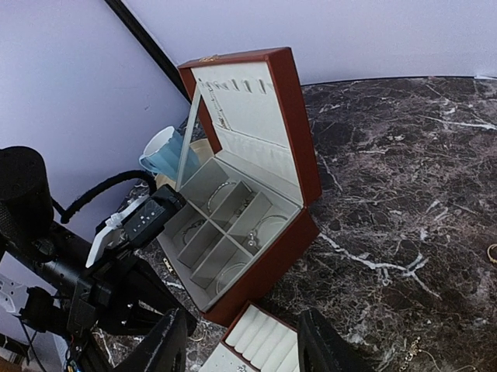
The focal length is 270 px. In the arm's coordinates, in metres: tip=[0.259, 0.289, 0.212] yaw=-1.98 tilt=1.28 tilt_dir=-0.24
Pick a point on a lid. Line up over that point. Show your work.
Lid: at (252, 115)
Where the gripper would land: (340, 361)
Offset right in the image ≈ -0.017 m
Offset up in the image ≈ 0.256 m
Image right, in the arm's axes = (cos(yaw), sin(yaw)) = (cos(-1.98), sin(-1.98)) = (-0.398, -0.917)
Image up, in the arm's axes = (-sin(yaw), cos(yaw)) = (0.917, -0.398)
Move = offset right × image right + offset up × image up = -0.017 × (-0.398, -0.917) + 0.256 × (0.917, -0.398) = (0.242, -0.086) m
Goal = tip + move = (0.259, 0.289) + (0.242, -0.086) = (0.501, 0.203) m
Distance to move = √(0.242² + (-0.086)²) = 0.257 m
Already lined up (within 0.02 m)? 0.257 ≥ 0.02, so no
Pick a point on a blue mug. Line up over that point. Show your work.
Blue mug: at (161, 155)
Where the gripper would land: (340, 361)
Offset right in the image ≈ -0.228 m
Offset up in the image ≈ 0.355 m
Image right, in the arm's axes = (cos(yaw), sin(yaw)) = (cos(-1.98), sin(-1.98)) = (-0.398, -0.917)
Image up, in the arm's axes = (-sin(yaw), cos(yaw)) = (0.917, -0.398)
Move = offset right × image right + offset up × image up = -0.228 × (-0.398, -0.917) + 0.355 × (0.917, -0.398) = (0.416, 0.068) m
Goal = tip + move = (0.259, 0.289) + (0.416, 0.068) = (0.675, 0.357) m
Distance to move = √(0.416² + 0.068²) = 0.422 m
Already lined up (within 0.02 m)? 0.422 ≥ 0.02, so no
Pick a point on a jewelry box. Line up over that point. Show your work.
Jewelry box: at (244, 226)
Where the gripper would land: (340, 361)
Offset right in the image ≈ -0.096 m
Offset up in the image ≈ 0.197 m
Image right, in the arm's axes = (cos(yaw), sin(yaw)) = (cos(-1.98), sin(-1.98)) = (-0.398, -0.917)
Image up, in the arm's axes = (-sin(yaw), cos(yaw)) = (0.917, -0.398)
Move = offset right × image right + offset up × image up = -0.096 × (-0.398, -0.917) + 0.197 × (0.917, -0.398) = (0.219, 0.010) m
Goal = tip + move = (0.259, 0.289) + (0.219, 0.010) = (0.478, 0.299) m
Distance to move = √(0.219² + 0.010²) = 0.219 m
Already lined up (within 0.02 m)? 0.219 ≥ 0.02, so no
